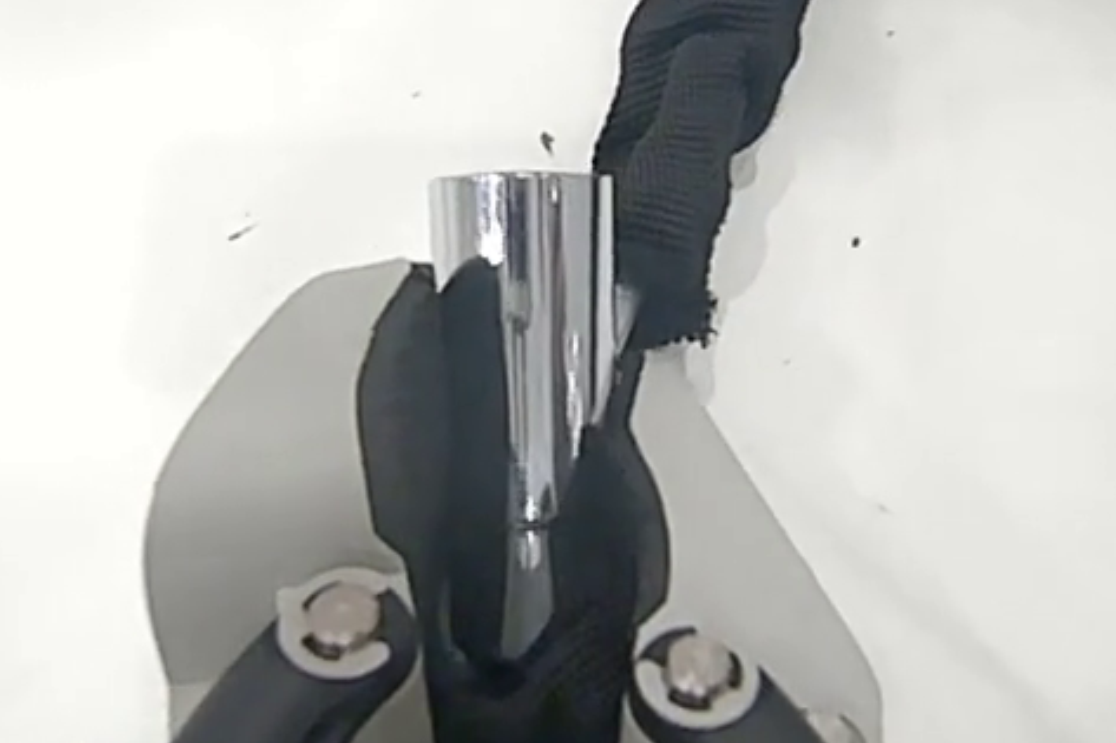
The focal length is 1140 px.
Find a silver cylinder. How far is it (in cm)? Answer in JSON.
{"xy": [536, 234], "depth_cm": 11.7}
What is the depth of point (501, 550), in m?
0.112
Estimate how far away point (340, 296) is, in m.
0.113
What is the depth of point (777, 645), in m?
0.095
